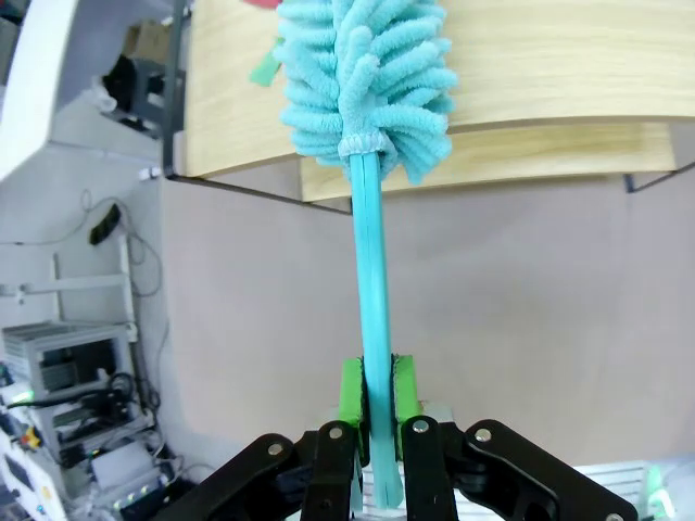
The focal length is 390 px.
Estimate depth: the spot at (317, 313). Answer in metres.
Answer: 0.602
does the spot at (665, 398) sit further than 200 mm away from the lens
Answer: Yes
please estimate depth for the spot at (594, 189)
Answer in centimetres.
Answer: 45.4
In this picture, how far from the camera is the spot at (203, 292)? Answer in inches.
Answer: 26.8
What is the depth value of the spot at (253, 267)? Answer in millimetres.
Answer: 639
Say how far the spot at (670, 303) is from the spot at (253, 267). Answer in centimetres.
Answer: 64.4
